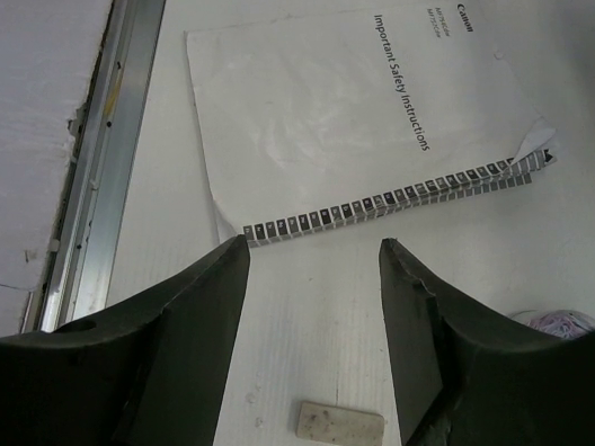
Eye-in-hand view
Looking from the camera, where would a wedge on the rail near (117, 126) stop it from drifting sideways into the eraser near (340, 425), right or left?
right
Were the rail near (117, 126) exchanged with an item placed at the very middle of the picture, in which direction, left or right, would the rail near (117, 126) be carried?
right
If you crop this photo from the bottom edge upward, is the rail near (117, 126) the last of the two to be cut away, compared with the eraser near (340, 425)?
yes
